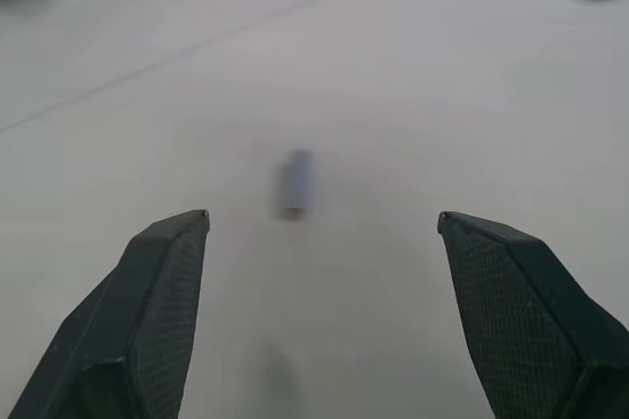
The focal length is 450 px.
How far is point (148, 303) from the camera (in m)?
0.065
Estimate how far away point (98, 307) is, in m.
0.064
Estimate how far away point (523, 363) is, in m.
0.068
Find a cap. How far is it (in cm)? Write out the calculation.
Position in the image: (295, 182)
Opposite edges: (282, 184), (311, 184)
Size in pixels = 311 − 282 = 29 px
Real size ≈ 1.2 cm
Distance from the camera = focal length × real size ÷ size in pixels = 450 × 1.2 ÷ 29 = 18.6 cm
